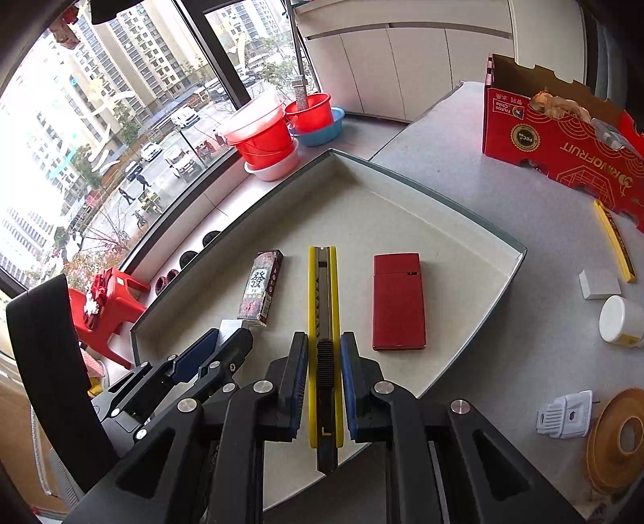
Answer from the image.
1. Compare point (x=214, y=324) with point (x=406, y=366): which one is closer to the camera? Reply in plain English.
Pretty sure it's point (x=406, y=366).
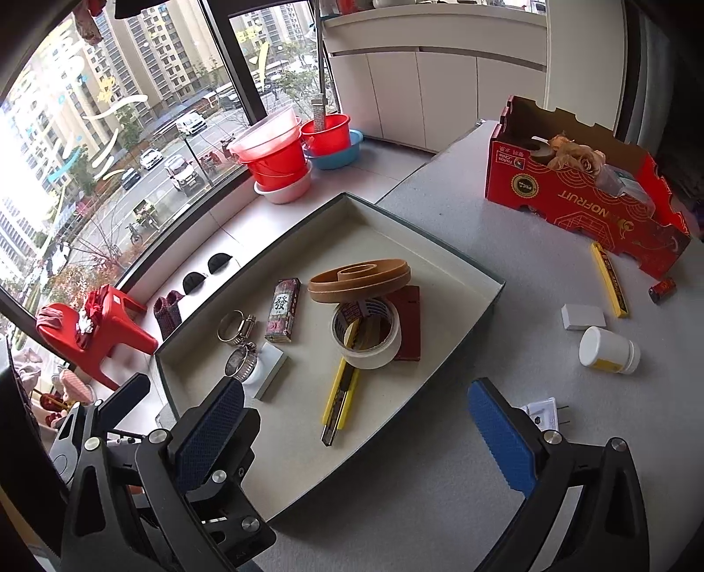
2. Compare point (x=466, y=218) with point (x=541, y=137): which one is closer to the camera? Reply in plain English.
Pretty sure it's point (x=466, y=218).
